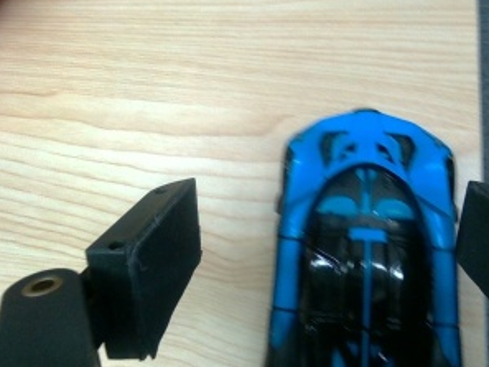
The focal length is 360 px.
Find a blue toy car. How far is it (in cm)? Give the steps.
Pixel: (364, 321)
Opposite edges: (279, 246), (453, 246)
Apparent span = 453 - 279 = 174 px
Physical span ≈ 5.7 cm
Depth = focal length * physical span / apparent span = 360 * 5.7 / 174 = 11.8 cm
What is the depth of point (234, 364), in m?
0.14
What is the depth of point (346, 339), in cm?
10.7
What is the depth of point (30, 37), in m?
0.22
